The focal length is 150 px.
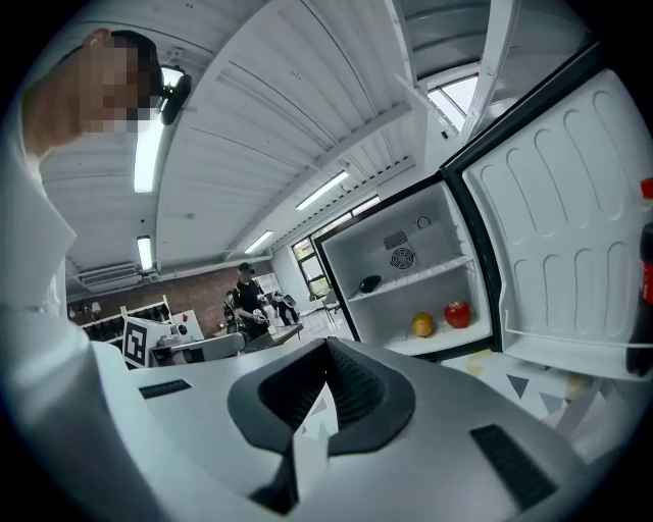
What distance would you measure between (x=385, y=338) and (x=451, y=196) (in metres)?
0.484

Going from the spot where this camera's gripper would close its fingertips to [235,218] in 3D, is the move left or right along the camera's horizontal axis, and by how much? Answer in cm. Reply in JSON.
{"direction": "left", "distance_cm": 191.7}

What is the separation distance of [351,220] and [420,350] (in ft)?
1.403

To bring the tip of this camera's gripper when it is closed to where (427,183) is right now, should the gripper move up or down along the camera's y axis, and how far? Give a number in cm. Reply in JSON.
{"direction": "up", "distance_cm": 23.7}

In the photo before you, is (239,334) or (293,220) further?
(293,220)

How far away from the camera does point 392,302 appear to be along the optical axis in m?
0.524

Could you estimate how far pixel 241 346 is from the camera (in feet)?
0.580

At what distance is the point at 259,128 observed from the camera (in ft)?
4.423

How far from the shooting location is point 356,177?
10.935 ft

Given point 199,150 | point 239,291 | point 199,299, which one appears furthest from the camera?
point 199,299

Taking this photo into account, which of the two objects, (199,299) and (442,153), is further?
(199,299)

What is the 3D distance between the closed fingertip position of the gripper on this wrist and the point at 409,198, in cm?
37.7

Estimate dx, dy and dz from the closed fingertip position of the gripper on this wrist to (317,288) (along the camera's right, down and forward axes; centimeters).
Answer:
(-25.7, 73.7, 431.0)

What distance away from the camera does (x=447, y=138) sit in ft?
8.161

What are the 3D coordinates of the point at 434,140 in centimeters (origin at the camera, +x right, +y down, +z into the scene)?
(253.2, -285.6, 265.6)

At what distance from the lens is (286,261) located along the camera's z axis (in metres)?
4.702

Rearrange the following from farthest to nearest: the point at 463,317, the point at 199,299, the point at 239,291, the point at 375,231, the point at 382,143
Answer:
the point at 199,299 → the point at 382,143 → the point at 239,291 → the point at 375,231 → the point at 463,317

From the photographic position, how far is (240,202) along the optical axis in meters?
2.495

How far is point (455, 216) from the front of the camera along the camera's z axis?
0.981 feet

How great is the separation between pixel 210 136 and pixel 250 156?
1.968 ft

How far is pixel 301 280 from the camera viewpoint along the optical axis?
179.49 inches

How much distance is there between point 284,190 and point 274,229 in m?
1.703

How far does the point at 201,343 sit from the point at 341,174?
105.42 inches

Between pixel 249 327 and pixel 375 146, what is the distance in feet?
12.051

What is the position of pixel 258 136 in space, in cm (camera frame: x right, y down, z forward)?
(-79.9, -146.3, 143.2)

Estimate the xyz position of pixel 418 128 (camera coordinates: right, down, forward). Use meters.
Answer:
(1.580, -2.273, 1.939)

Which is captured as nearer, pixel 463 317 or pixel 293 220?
pixel 463 317
